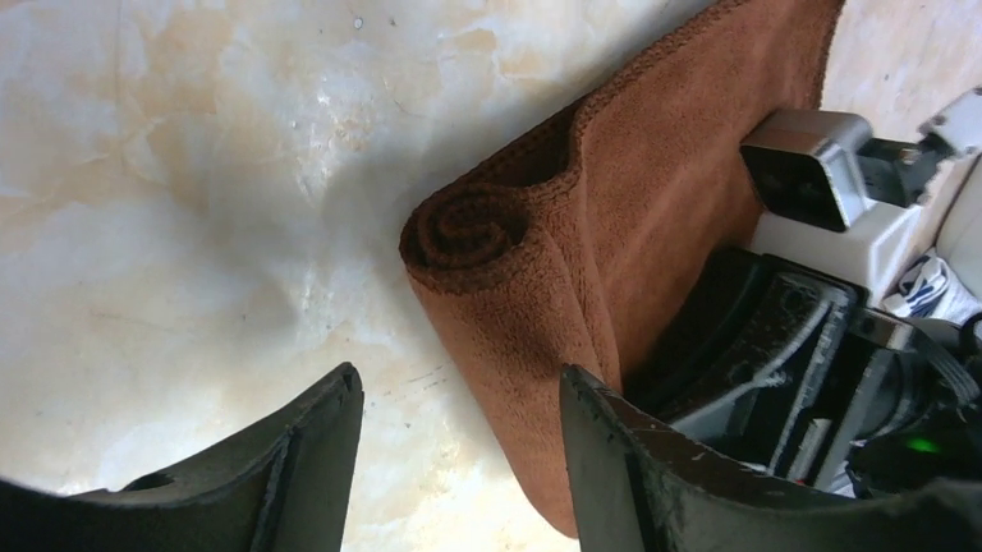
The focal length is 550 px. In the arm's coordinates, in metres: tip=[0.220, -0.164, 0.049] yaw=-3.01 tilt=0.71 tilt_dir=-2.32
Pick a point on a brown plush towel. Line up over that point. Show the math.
Brown plush towel: pixel (556, 245)
Where the gripper would land: (391, 322)
Gap right in the image ≈ 0.035 m
Gap up in the image ≈ 0.030 m
Image right, in the arm's axes = (cos(yaw), sin(yaw)) = (cos(-3.01), sin(-3.01)) = (-0.991, -0.131)
Image up, in the arm's axes = (-sin(yaw), cos(yaw)) = (0.131, -0.991)
Move = gap right · image right + gap up · image up = 0.035 · (-0.991, -0.131) + 0.030 · (0.131, -0.991) = (-0.031, -0.034) m
Goal = tip + move = (0.220, -0.164) + (-0.031, -0.034) = (0.189, -0.198) m
Length of the move = √((-0.031)² + (-0.034)²) = 0.046 m
Lined up to begin with (within 0.02 m)? 0.046 ≥ 0.02, so no
